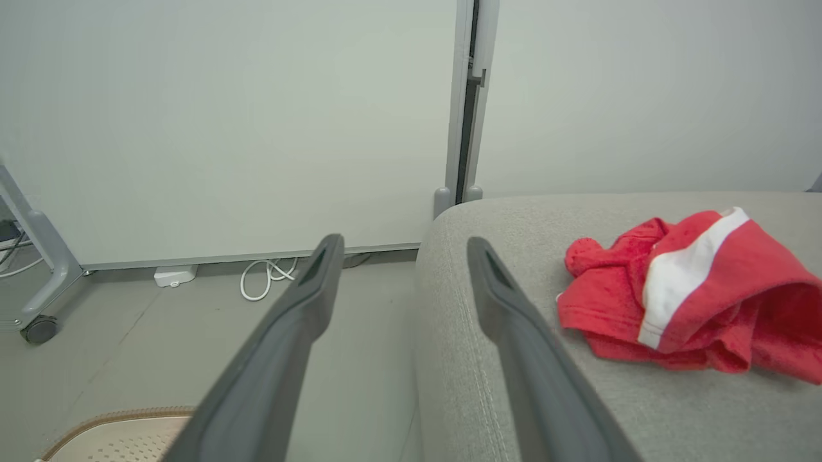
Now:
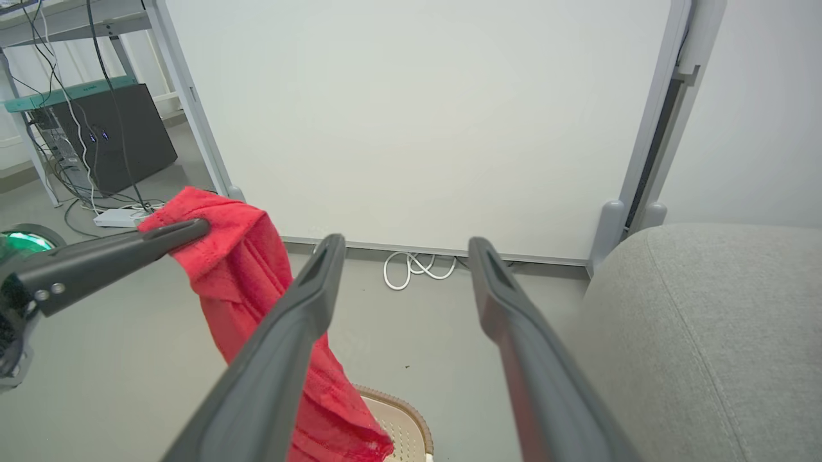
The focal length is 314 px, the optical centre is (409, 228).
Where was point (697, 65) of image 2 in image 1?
[484, 69]
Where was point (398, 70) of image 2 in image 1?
[215, 71]
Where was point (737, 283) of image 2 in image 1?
[495, 242]
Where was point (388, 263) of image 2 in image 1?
[246, 274]
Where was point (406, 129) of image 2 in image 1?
[235, 131]
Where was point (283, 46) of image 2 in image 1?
[73, 44]
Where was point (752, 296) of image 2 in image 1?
[503, 251]
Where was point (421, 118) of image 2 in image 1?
[250, 120]
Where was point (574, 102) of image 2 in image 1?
[392, 103]
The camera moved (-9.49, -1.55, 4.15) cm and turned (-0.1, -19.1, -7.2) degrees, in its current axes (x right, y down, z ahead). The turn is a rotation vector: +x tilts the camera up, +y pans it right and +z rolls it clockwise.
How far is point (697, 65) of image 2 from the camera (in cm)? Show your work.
Same point in image 1: (484, 69)
Lens distortion: too large to triangulate
Depth by eye ≈ 49.1 cm
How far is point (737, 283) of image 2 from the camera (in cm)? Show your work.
Same point in image 1: (495, 242)
Lens distortion: too large to triangulate
Depth by eye ≈ 28.5 cm
